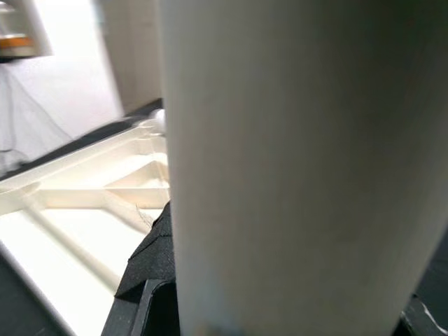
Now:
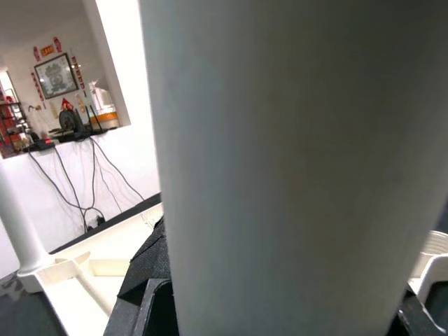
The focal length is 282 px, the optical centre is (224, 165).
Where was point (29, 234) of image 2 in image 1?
out of view
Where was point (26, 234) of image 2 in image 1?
out of view
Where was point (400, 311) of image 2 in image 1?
on the gripper
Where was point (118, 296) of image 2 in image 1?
on the gripper
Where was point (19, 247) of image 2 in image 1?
out of view
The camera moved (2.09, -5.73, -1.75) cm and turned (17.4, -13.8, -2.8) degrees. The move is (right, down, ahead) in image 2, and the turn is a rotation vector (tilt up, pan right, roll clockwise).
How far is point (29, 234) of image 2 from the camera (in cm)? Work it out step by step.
In image 1: out of view, so can't triangulate
Depth by eye ~ 41.1 cm
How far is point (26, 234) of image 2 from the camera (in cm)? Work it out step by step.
In image 1: out of view, so can't triangulate
Depth by eye ~ 40.8 cm
